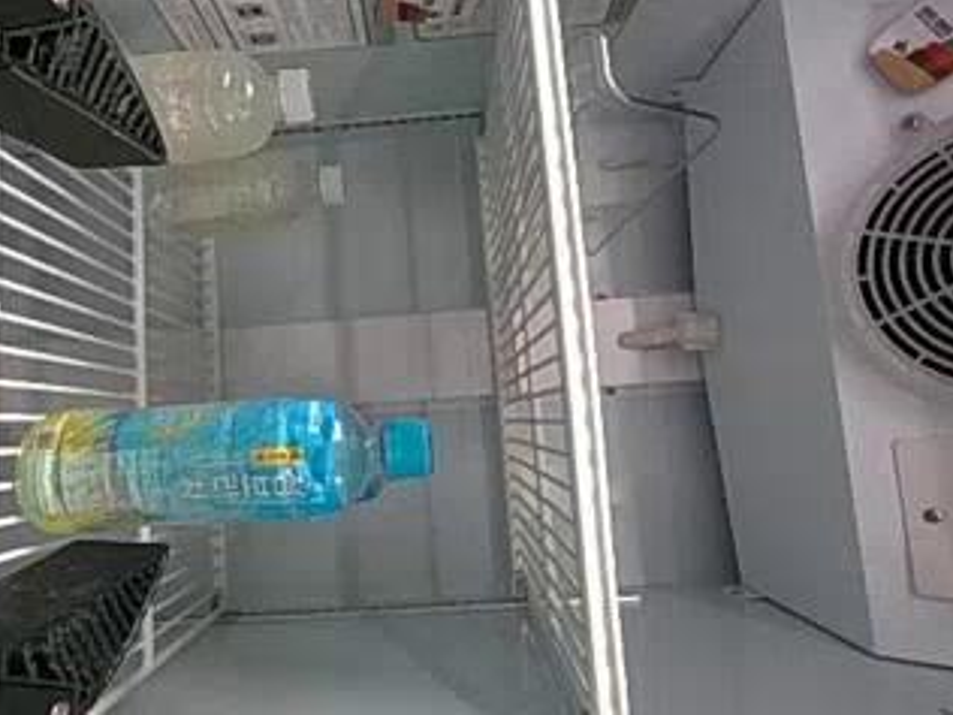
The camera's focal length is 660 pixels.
Looking at the picture, what's the actual width of the bottle cap at x=405, y=435? In cm, please.
A gripper closing on the bottle cap at x=405, y=435 needs an opening of about 2.4 cm.
